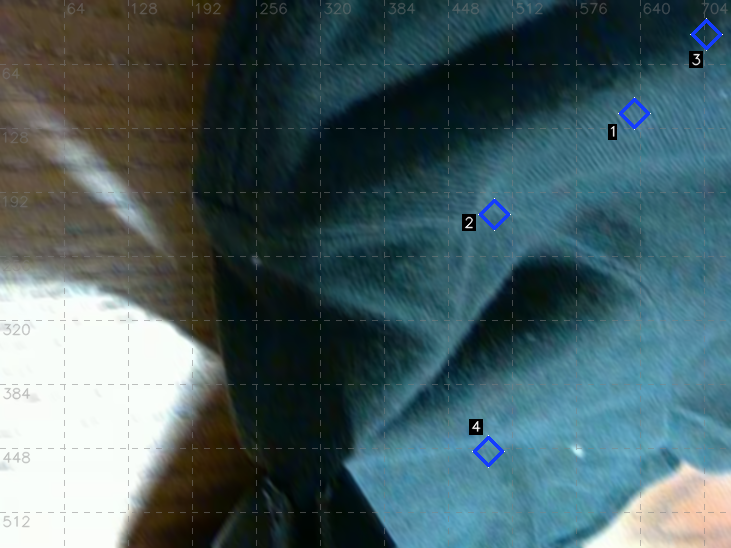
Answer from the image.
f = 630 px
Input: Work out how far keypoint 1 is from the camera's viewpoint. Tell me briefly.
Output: Roughly 10.5 cm from the viewpoint.
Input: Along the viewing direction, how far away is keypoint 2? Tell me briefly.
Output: 10.6 cm or so.
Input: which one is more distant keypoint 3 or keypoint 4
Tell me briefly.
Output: The farther one is keypoint 4.
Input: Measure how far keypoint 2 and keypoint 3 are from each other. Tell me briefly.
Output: Around 4.3 cm.
